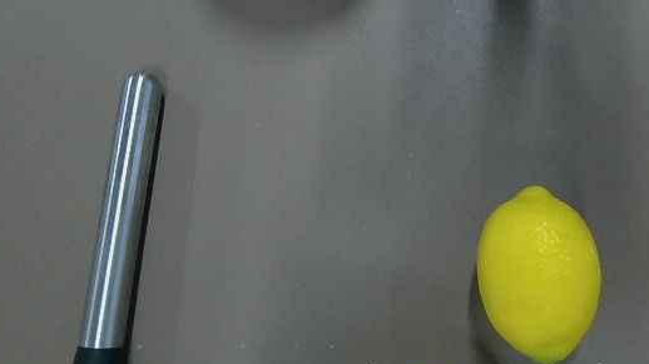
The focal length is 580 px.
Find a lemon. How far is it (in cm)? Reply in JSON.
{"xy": [538, 250], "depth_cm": 29.0}
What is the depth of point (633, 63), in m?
0.366
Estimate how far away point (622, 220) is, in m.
0.349
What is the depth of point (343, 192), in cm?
36.7
